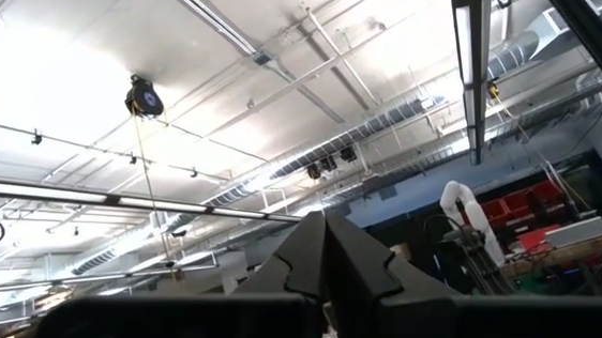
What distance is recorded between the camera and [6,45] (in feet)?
6.894

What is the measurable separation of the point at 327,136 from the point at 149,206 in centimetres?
208.7

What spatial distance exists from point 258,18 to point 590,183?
4683mm

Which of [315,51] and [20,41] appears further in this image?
[315,51]

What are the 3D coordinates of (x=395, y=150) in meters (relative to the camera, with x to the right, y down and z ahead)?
(1.324, -0.262, 4.866)

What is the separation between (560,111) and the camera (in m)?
4.309

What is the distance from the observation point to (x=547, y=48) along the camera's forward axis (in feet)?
9.939

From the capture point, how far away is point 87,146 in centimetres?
313.5

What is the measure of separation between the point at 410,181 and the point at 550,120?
190.3cm

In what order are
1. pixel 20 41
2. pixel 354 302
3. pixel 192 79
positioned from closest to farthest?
1. pixel 354 302
2. pixel 20 41
3. pixel 192 79

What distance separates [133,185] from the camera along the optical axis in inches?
156.60

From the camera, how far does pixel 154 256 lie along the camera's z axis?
5.049 metres

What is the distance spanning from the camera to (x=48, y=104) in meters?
2.589

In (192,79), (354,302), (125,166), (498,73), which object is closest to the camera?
(354,302)

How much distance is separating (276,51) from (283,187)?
2.600 meters

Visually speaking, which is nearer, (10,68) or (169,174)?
(10,68)

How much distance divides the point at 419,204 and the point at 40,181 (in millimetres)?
4511

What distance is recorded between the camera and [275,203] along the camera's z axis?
5.216m

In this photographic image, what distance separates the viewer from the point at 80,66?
2392mm

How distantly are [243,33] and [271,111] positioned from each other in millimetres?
1067

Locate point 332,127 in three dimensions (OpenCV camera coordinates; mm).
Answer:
(371, -487, 4111)

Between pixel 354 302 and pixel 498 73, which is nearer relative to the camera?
pixel 354 302

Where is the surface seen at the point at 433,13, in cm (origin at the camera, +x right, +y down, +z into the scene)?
(109.7, -129.4, 287.4)
